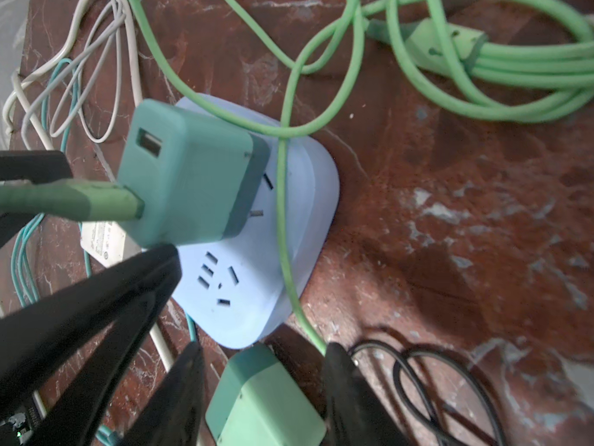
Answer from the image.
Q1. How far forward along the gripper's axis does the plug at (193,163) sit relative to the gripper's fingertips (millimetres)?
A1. 19 millimetres.

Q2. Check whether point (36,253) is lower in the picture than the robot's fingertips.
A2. No.

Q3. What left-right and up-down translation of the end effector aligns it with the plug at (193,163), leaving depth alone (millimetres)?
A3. 18 millimetres left; 55 millimetres up.

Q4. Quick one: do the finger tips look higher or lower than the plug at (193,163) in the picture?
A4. Lower.

